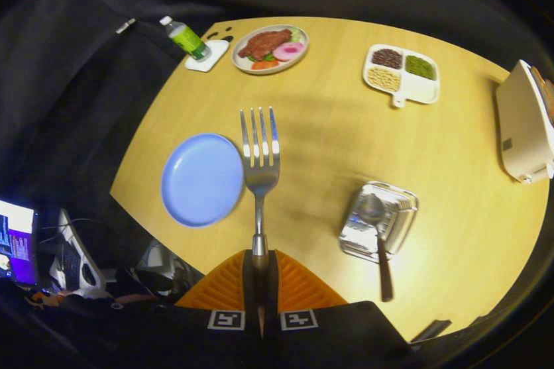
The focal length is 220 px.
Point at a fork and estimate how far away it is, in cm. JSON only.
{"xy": [258, 175], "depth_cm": 16.2}
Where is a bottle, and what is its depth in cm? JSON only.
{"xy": [179, 31], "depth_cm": 43.5}
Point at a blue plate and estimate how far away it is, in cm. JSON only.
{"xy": [202, 171], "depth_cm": 43.1}
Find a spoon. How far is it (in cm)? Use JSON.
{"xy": [370, 213], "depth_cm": 26.1}
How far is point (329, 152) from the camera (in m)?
0.351
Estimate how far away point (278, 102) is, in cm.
42.0
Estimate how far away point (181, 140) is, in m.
0.489
